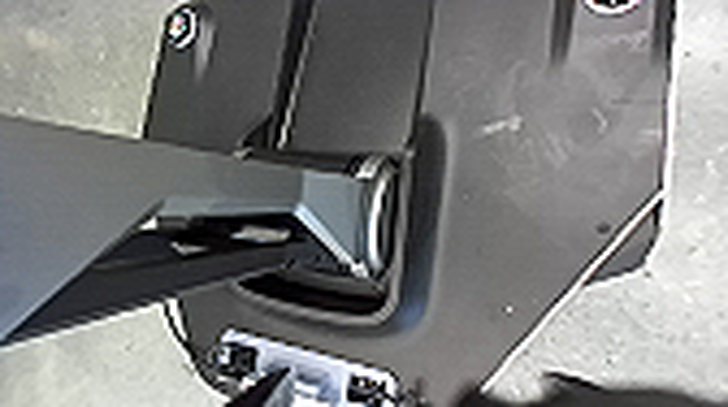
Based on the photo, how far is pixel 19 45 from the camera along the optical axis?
1.13 metres

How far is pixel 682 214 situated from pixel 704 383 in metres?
0.25

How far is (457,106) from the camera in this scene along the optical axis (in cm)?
40.0

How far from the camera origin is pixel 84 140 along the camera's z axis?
0.14 metres

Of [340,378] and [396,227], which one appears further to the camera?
[340,378]

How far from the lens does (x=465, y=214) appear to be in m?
0.38

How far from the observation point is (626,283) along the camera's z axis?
1.955 feet

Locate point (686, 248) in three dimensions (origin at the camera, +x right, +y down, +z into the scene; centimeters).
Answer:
(46.9, 6.6, 56.5)

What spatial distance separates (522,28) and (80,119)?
3.683 feet

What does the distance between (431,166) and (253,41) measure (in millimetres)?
308

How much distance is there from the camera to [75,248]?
0.454ft

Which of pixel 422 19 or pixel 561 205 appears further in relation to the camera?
pixel 422 19

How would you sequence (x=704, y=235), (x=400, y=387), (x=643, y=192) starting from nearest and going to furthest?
(x=643, y=192)
(x=400, y=387)
(x=704, y=235)

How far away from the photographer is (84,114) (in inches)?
40.75

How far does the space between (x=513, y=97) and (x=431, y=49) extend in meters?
0.10

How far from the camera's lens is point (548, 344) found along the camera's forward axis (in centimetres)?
64.1

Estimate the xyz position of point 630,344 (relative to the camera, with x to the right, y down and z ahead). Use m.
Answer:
(0.408, 0.216, 0.596)

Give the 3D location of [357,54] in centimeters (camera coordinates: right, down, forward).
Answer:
(-0.7, -19.1, 50.0)

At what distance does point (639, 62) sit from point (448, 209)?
0.21 m

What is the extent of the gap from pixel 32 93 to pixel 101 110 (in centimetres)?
29.5

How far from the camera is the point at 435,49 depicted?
41.8 cm

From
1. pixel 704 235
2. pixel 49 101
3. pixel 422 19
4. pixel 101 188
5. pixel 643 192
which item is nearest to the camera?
pixel 101 188
